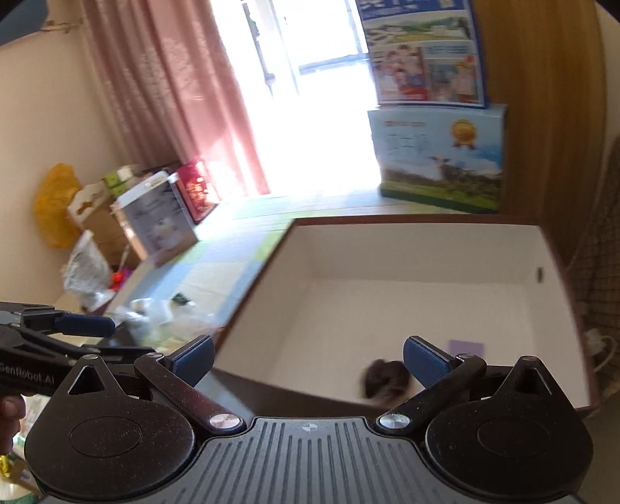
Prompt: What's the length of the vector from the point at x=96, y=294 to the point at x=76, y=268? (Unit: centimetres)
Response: 15.3 cm.

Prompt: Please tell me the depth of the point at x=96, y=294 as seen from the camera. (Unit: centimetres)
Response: 97.9 cm.

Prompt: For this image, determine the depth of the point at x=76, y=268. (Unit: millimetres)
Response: 951 mm.

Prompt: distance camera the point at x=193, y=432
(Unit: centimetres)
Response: 5.1 cm.

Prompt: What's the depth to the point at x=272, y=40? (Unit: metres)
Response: 1.175 m.

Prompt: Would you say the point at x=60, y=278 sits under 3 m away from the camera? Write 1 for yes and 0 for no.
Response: 1

